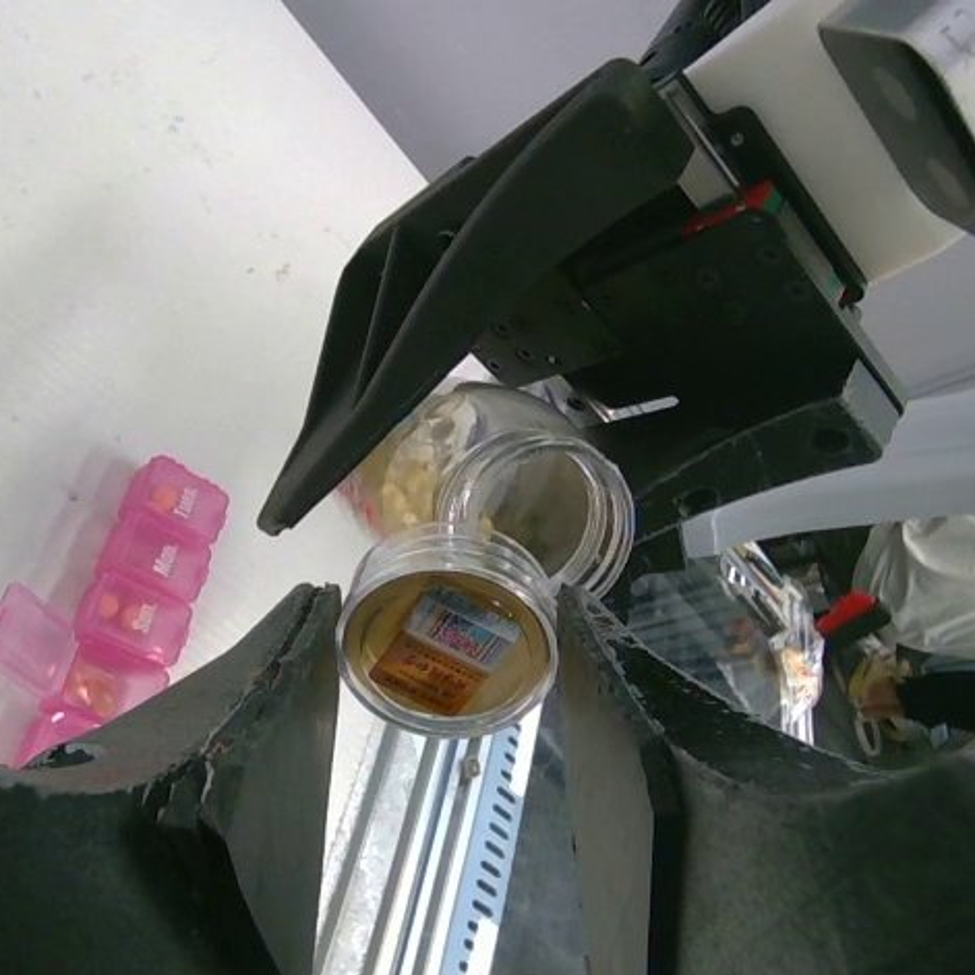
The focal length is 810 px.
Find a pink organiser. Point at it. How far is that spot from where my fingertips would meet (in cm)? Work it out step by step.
Where the fingertips would meet: at (450, 603), depth ≈ 14.9 cm
Pink organiser: at (166, 487), depth ≈ 34.1 cm
Forward = object depth - fingertip depth = 34.1 - 14.9 = 19.2 cm
Right of the fingertips ≈ -11.9 cm
Down from the fingertips ≈ -2.5 cm
Distance = √(forward² + right² + down²) = √(19.2² + (-11.9)² + (-2.5)²) = 22.7 cm
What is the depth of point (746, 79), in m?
0.148
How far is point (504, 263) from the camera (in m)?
0.162
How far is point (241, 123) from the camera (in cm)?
48.1
